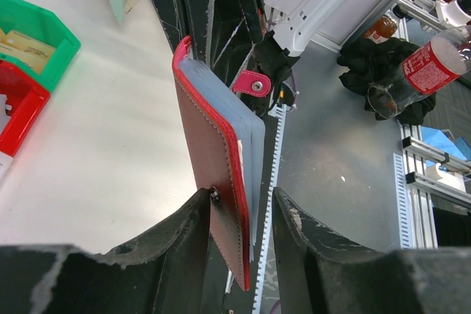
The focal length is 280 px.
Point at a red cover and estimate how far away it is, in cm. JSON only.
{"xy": [211, 139], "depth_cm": 12.4}
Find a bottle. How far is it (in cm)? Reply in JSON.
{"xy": [444, 59], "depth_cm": 60.6}
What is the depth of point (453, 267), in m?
0.033
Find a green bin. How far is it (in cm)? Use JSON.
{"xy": [14, 14], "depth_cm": 47.0}
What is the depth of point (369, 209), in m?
0.664
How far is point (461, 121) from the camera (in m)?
2.671
